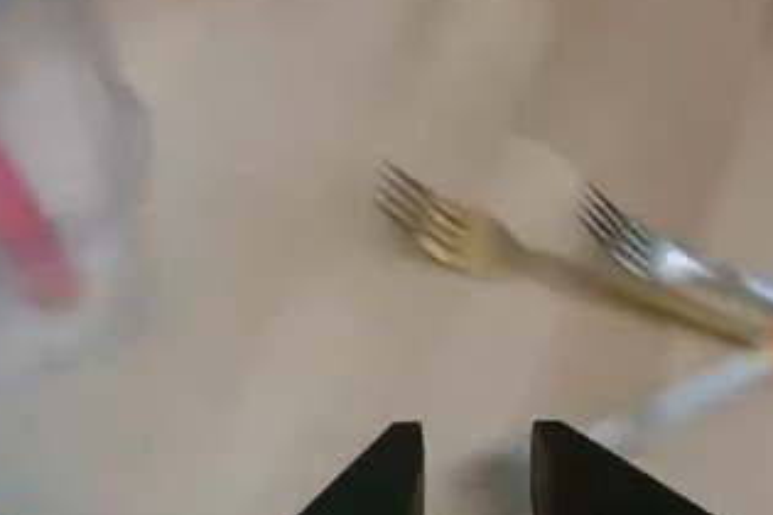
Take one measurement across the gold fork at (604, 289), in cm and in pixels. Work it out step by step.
True size ≈ 15.8 cm
Edge pixels: (376, 197), (733, 342)
Size in pixels = √((733 − 376)² + (342 − 197)²) = 385 px
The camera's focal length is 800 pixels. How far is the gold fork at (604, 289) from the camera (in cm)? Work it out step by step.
Distance from the camera = focal length × true size / size in pixels = 800 × 15.8 / 385 = 32.8 cm
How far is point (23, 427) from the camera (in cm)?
27.0
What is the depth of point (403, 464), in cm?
8.9
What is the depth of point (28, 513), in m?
0.260
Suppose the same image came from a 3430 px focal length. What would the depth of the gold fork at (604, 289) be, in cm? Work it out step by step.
Distance from the camera = focal length × true size / size in pixels = 3430 × 15.8 / 385 = 140.8 cm
